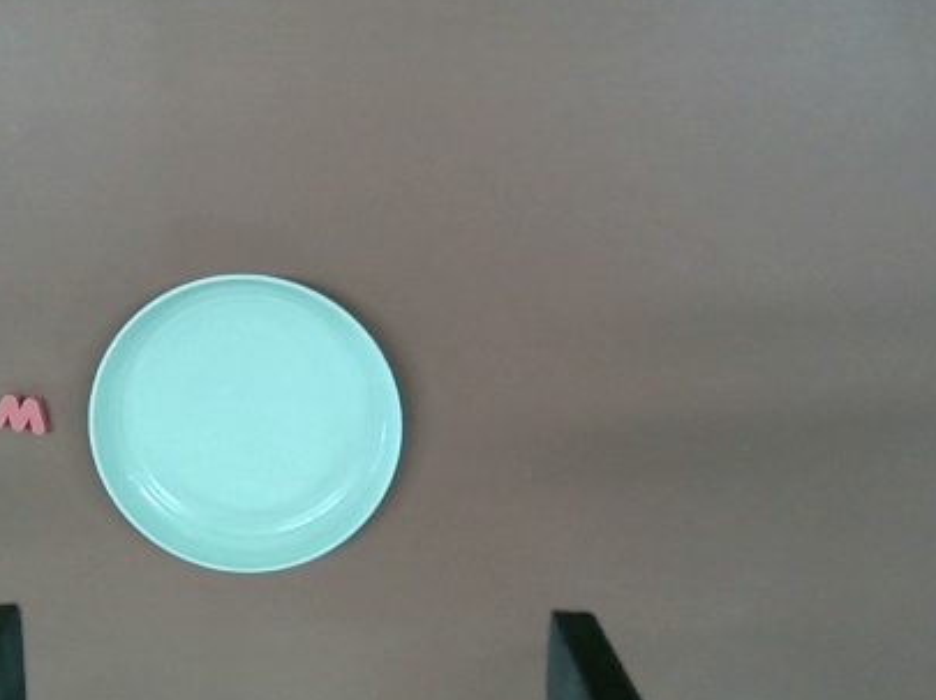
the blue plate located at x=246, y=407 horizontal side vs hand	Left
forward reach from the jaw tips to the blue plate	0.417 m
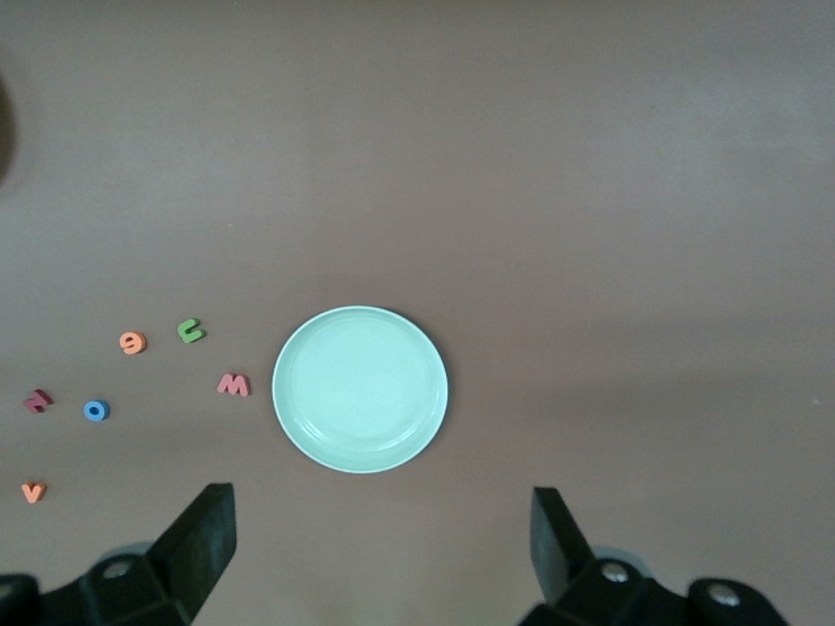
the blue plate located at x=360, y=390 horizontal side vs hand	Left
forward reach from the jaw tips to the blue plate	0.421 m
